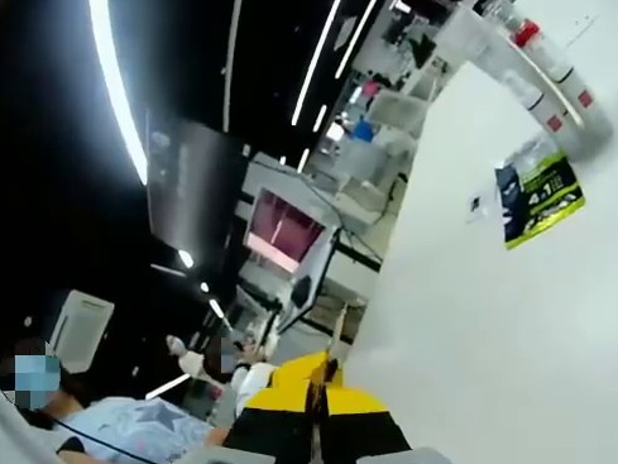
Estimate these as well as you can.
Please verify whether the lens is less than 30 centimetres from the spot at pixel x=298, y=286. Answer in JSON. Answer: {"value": false}
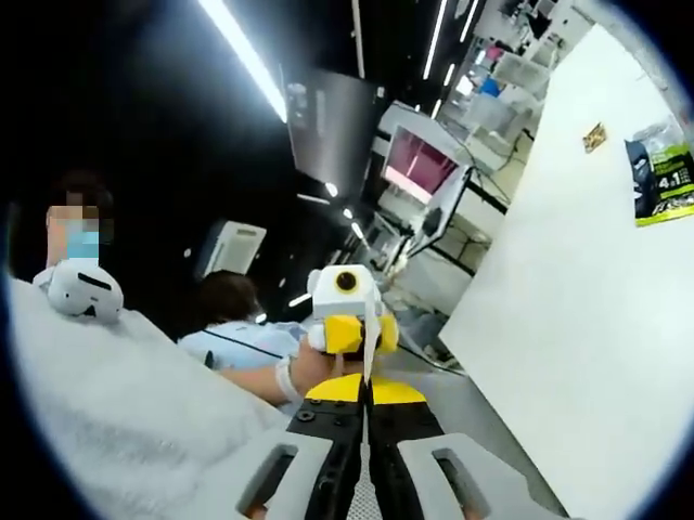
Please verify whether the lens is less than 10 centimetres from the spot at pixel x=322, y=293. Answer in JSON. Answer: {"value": false}
